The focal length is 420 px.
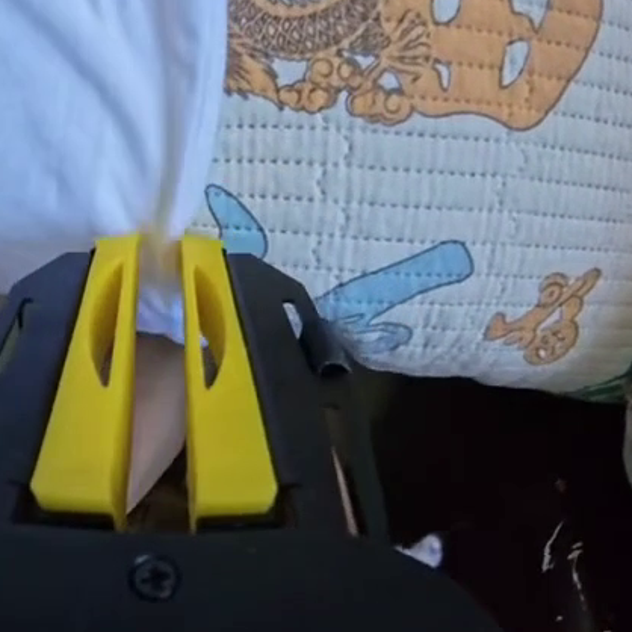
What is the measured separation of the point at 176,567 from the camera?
49mm

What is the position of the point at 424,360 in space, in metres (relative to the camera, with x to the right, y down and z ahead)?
(0.069, 0.029, 0.274)

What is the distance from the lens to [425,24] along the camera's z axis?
0.576 ft

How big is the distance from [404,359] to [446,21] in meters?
0.188

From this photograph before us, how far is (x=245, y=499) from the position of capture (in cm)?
6.5

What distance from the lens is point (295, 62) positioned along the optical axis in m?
0.180

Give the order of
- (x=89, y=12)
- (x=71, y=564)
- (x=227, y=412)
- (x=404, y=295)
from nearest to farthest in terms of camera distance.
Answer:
(x=71, y=564)
(x=227, y=412)
(x=89, y=12)
(x=404, y=295)

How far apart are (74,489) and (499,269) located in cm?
24.6

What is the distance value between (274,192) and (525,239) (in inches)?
5.88

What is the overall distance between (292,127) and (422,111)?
66 mm

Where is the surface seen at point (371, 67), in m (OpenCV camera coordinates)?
(0.033, -0.114, 0.184)

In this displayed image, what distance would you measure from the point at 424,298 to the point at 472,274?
3.2 centimetres

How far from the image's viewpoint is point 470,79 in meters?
0.191

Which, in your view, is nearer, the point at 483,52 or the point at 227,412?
the point at 227,412

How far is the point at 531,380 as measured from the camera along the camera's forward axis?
0.957ft

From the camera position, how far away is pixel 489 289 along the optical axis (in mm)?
253

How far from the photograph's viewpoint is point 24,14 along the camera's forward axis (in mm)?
144

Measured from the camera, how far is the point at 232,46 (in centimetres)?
17.2

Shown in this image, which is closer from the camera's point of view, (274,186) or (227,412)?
(227,412)

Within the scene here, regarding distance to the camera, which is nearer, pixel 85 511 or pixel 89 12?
pixel 85 511

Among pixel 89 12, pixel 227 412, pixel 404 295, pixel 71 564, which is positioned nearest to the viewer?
pixel 71 564

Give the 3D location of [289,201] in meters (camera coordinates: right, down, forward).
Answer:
(-0.012, -0.058, 0.214)

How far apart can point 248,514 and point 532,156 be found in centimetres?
23.1
